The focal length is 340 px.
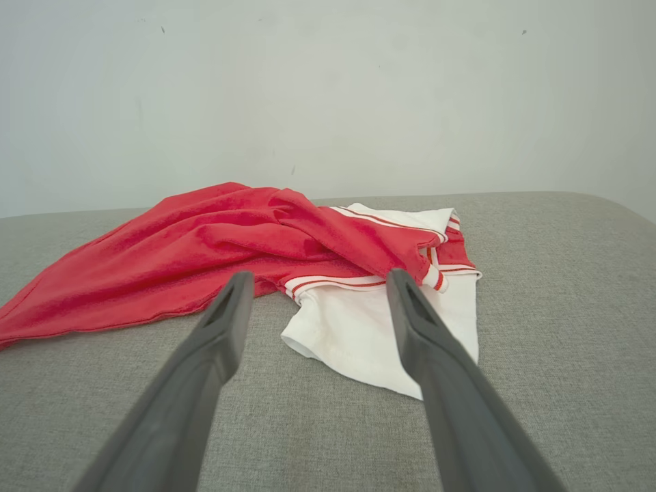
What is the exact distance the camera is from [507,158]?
0.60m

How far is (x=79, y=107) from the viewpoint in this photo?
63.4cm

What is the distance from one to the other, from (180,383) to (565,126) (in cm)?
70.2

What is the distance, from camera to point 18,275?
13.30 inches

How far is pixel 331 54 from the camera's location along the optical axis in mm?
560

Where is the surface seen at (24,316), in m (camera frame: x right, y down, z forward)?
(-0.242, 0.055, 0.258)

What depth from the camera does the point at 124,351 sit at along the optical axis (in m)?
0.24

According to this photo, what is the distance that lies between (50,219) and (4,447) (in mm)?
412

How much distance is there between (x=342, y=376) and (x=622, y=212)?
429 millimetres

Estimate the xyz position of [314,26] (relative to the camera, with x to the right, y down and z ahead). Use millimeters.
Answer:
(-21, -342, 546)

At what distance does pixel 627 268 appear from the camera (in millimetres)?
287

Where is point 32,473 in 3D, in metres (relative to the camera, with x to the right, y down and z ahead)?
(-0.168, 0.129, 0.174)

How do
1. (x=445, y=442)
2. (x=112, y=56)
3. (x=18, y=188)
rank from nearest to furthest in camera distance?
(x=445, y=442) < (x=112, y=56) < (x=18, y=188)

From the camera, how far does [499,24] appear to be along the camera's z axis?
52.0 centimetres

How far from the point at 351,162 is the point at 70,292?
480 millimetres

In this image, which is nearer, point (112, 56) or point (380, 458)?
point (380, 458)

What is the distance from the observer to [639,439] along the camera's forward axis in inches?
6.48

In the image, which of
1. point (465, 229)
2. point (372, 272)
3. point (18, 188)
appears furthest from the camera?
point (18, 188)

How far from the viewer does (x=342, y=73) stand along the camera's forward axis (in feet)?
1.87

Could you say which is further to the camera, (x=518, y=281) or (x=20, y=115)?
(x=20, y=115)

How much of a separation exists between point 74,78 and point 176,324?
610 millimetres

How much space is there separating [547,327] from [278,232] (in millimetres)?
229
